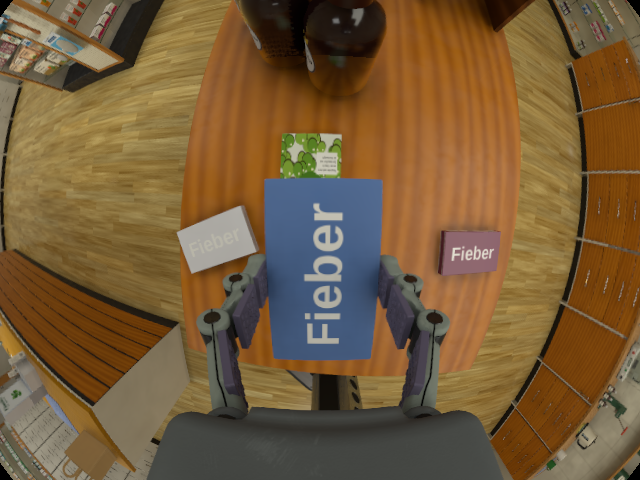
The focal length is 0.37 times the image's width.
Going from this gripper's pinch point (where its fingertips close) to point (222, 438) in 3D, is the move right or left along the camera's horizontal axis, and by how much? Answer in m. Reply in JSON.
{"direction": "left", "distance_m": 0.022}

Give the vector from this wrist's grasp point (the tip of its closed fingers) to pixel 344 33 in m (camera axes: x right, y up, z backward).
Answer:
(0.021, 0.220, -0.023)

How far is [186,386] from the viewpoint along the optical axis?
135.1cm

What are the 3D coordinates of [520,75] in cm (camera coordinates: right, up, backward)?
(155.1, 127.2, -101.2)

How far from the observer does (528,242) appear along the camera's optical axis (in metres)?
1.224

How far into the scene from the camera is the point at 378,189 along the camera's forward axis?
5.10 inches

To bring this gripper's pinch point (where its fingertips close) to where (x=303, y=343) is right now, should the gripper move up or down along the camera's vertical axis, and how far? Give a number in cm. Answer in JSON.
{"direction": "down", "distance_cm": 4.4}

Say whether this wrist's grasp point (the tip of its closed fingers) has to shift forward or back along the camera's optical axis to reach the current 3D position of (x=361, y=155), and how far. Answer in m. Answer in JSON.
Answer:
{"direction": "forward", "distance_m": 0.182}

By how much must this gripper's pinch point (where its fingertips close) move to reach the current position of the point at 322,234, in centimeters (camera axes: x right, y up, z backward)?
(0.0, 2.8, 0.4)

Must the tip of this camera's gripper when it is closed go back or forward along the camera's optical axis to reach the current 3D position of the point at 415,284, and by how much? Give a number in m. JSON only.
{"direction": "back", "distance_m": 0.025}

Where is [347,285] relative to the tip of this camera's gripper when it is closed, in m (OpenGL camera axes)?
(0.015, -0.002, -0.001)

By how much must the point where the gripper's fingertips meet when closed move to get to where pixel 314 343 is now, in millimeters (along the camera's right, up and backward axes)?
(-5, -43, -7)

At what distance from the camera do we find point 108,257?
49.79 inches

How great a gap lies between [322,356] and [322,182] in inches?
4.45

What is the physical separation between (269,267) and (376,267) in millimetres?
64

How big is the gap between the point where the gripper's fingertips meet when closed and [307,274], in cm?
1.0

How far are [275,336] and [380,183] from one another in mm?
117

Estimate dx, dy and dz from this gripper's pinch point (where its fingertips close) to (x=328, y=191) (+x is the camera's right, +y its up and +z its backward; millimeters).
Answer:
(3, 52, 8)

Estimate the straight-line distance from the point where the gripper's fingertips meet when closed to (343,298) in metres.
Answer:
0.017

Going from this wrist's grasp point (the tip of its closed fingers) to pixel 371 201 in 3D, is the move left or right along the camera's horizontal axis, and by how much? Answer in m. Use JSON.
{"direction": "right", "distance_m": 0.028}
